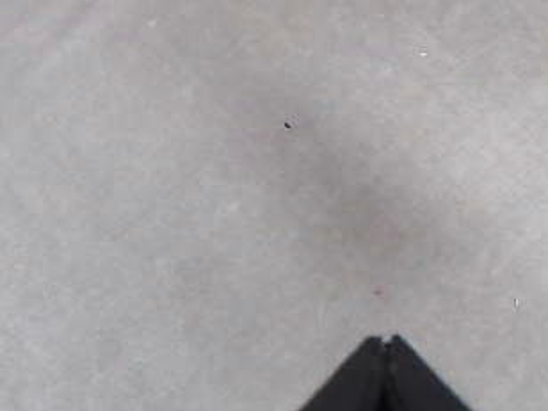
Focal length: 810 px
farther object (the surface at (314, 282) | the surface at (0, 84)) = surface at (0, 84)
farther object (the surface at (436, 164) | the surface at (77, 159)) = surface at (77, 159)
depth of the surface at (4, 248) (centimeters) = 47.9
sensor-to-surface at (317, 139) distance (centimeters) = 44.7
